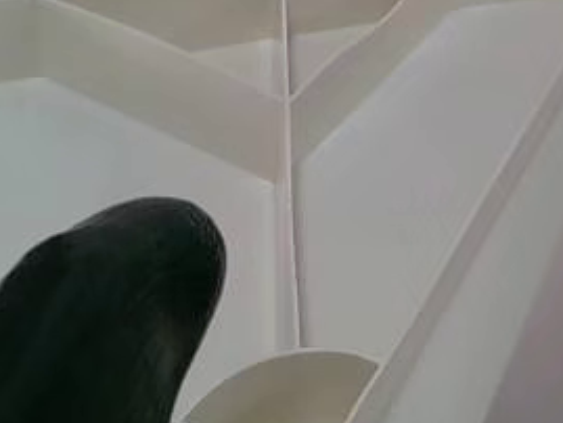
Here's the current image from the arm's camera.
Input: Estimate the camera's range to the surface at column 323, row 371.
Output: 13.6 cm.
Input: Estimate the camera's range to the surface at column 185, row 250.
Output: 9.0 cm.
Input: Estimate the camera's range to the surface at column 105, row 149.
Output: 20.6 cm.
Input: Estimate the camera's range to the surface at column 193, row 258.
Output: 9.1 cm.
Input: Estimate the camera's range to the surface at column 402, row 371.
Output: 15.5 cm.
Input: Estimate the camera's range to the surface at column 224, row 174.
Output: 20.5 cm.
